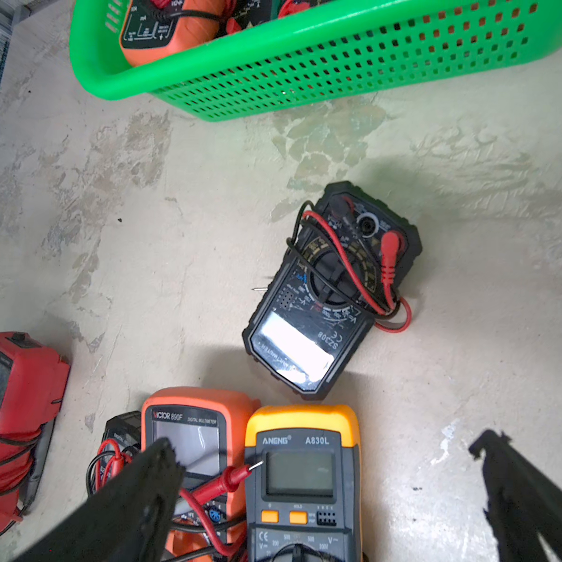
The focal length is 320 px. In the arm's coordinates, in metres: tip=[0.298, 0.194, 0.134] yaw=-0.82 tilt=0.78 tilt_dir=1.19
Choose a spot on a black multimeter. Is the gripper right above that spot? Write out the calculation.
Black multimeter: pixel (331, 292)
Spot straight below the gripper: (401, 405)
Gap right in the image: about -0.031 m
Gap up in the image: about 0.063 m
Image right, in the arm's axes = (cos(yaw), sin(yaw)) = (cos(-0.82), sin(-0.82)) = (0.682, -0.731)
Image up, in the arm's axes = (-sin(yaw), cos(yaw)) = (0.731, 0.682)
Move = gap right * image right + gap up * image up = -0.031 * (0.682, -0.731) + 0.063 * (0.731, 0.682) = (0.025, 0.066) m
Goal = tip + move = (0.298, 0.194) + (0.025, 0.066) = (0.323, 0.260) m
Distance to move = sqrt(0.025^2 + 0.066^2) = 0.071 m
Lined up (within 0.02 m)? 0.071 >= 0.02, so no
